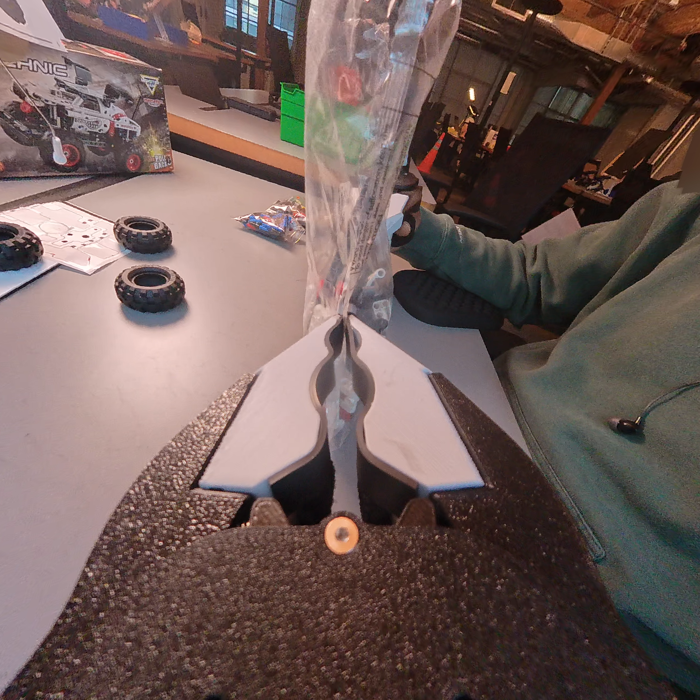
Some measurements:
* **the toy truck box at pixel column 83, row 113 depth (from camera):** 0.40 meters.
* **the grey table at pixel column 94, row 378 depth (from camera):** 0.22 meters.
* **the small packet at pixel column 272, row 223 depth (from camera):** 0.44 meters.
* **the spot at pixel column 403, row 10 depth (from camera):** 0.10 meters.
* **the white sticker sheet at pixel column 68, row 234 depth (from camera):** 0.32 meters.
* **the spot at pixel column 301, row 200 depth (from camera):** 0.53 meters.
